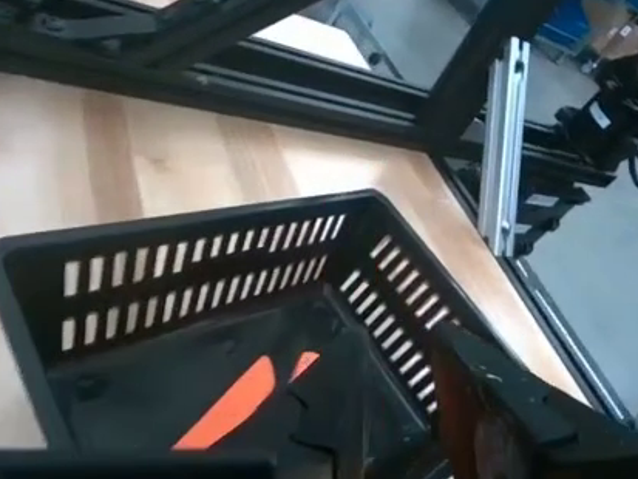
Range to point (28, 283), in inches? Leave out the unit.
5.2
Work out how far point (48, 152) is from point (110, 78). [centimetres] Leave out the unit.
6.1
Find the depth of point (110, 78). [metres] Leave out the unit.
0.266
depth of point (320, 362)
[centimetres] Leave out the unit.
8.4
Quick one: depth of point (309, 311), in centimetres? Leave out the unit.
21.7
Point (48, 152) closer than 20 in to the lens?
yes
